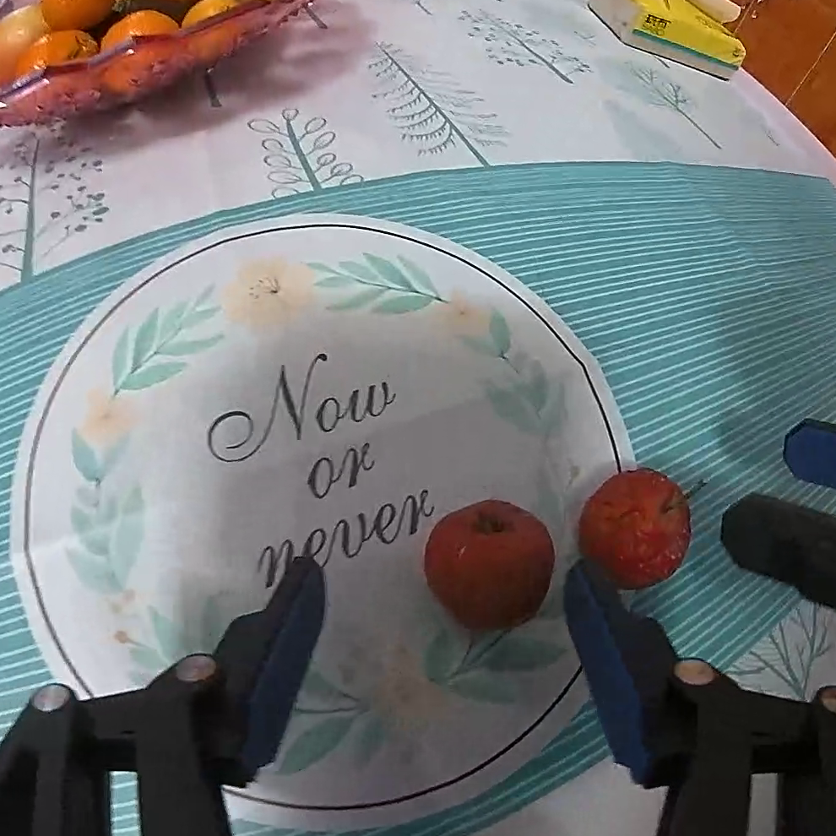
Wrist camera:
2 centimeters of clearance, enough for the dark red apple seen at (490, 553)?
Nope.
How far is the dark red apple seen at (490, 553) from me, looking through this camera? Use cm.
12.0
